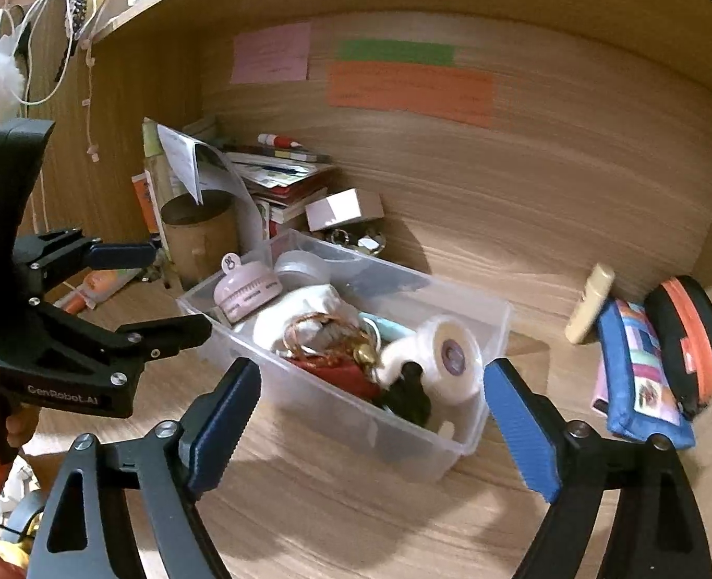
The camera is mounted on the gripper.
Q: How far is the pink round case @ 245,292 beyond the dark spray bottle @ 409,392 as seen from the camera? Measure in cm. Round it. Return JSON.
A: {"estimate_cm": 7}
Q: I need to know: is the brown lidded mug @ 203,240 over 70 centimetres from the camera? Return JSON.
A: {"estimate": false}
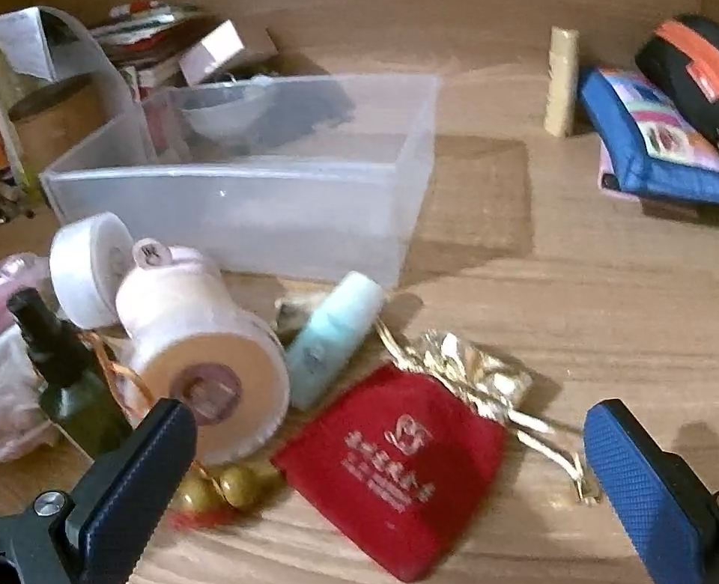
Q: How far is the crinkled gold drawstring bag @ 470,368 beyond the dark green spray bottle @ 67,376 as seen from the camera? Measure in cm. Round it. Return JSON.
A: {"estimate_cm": 4}
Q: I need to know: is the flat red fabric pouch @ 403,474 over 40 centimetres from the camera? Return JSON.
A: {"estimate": false}
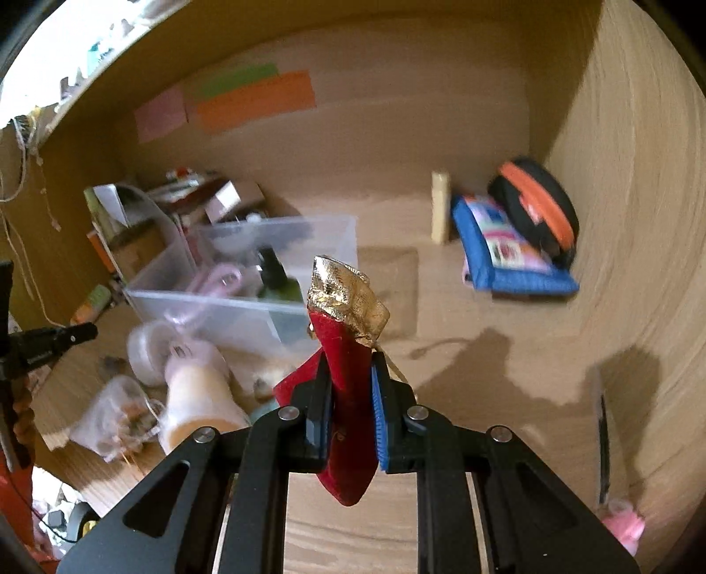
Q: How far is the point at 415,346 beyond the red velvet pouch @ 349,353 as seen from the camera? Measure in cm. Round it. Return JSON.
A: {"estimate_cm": 15}
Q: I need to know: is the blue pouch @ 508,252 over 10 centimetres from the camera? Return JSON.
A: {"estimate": true}
